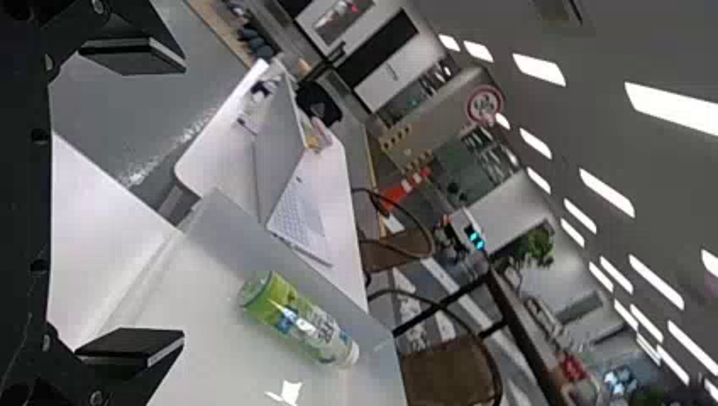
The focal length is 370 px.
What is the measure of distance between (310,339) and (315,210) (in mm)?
667

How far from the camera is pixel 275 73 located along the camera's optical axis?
1.617 metres

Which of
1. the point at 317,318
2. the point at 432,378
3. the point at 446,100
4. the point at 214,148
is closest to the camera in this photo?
the point at 317,318

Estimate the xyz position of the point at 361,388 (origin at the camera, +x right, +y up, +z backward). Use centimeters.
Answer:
(0.3, -25.7, -50.0)

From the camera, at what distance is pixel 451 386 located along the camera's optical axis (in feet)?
4.809

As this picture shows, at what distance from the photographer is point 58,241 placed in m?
0.331

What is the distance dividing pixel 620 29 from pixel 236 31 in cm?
398.6

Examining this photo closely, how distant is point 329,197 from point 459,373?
0.911 meters

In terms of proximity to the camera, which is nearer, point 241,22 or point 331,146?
point 331,146

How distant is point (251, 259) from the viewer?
0.463m

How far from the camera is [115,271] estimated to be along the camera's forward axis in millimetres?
357

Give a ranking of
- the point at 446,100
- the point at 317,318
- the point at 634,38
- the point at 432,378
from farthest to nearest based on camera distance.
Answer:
1. the point at 446,100
2. the point at 634,38
3. the point at 432,378
4. the point at 317,318

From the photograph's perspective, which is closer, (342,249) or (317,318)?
(317,318)

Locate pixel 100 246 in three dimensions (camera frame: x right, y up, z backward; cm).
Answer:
(-25.6, -4.4, -36.0)

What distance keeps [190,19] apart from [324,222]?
3959 mm

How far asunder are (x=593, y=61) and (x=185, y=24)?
4.122m

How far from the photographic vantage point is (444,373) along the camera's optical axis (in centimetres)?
151.7

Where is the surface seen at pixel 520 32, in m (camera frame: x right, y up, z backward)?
(2.076, 2.179, -4.685)

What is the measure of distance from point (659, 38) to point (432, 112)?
5.380m

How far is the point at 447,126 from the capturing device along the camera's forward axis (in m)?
7.948

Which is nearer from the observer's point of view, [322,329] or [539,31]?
[322,329]

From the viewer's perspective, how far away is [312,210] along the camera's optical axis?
1077 millimetres

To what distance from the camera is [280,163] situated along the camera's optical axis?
31.77 inches
